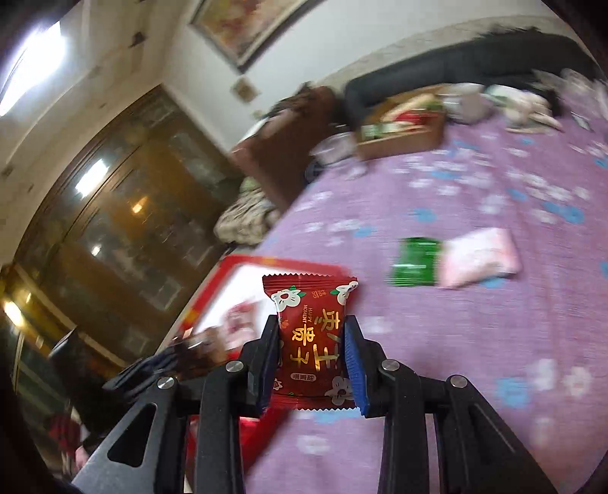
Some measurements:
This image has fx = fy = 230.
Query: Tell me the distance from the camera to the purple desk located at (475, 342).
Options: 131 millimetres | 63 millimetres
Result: 131 millimetres
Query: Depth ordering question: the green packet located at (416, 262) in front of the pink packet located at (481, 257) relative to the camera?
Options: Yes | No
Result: No
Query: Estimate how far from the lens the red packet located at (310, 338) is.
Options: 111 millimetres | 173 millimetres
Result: 111 millimetres
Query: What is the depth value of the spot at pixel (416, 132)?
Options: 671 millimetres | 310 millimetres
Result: 310 millimetres
